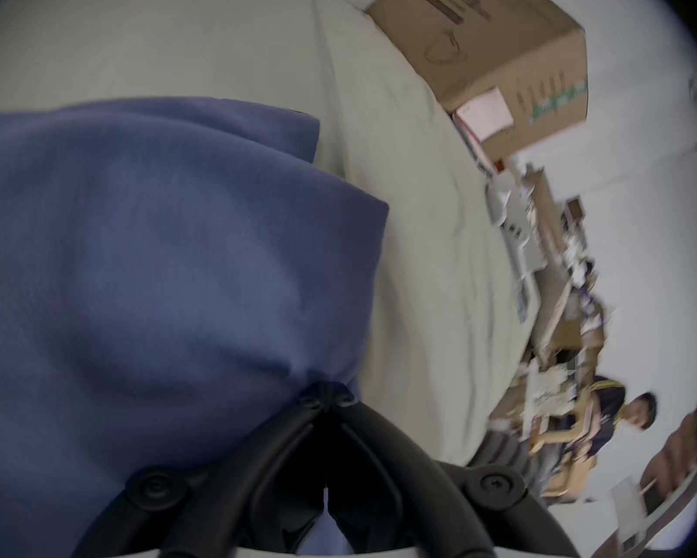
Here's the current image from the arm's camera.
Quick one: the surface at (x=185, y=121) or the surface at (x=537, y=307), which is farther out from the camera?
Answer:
The surface at (x=537, y=307)
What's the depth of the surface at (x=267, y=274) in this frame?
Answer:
About 9.5 centimeters
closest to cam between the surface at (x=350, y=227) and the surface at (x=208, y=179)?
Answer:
The surface at (x=208, y=179)
